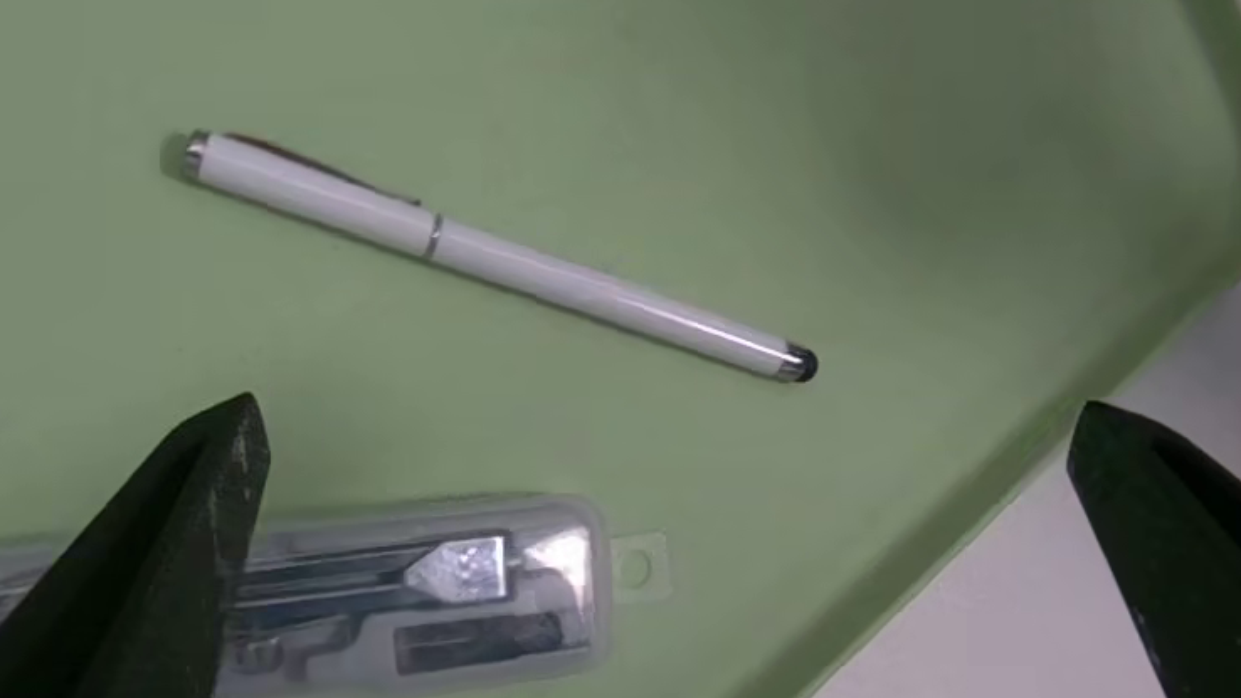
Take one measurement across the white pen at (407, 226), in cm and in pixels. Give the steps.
Real span ≈ 13.8 cm
Edges: (183, 146), (814, 373)
Span in the image = sqrt((814 - 183)^2 + (373 - 146)^2) = 671 px
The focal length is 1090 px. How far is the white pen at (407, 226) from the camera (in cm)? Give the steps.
Depth = focal length * real span / span in the image = 1090 * 13.8 / 671 = 22.4 cm
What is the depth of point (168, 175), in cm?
19.9
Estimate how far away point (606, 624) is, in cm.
23.0
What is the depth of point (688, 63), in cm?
24.0
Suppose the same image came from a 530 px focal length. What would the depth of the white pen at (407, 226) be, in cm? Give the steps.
Depth = focal length * real span / span in the image = 530 * 13.8 / 671 = 10.9 cm
